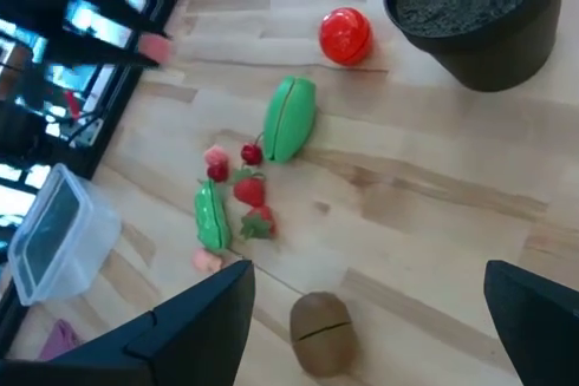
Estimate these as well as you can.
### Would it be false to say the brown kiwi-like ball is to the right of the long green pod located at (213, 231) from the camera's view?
no

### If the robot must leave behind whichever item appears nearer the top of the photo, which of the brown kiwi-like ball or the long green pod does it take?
the brown kiwi-like ball

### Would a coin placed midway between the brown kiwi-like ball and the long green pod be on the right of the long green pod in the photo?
yes

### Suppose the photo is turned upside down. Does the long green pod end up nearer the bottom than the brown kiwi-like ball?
yes

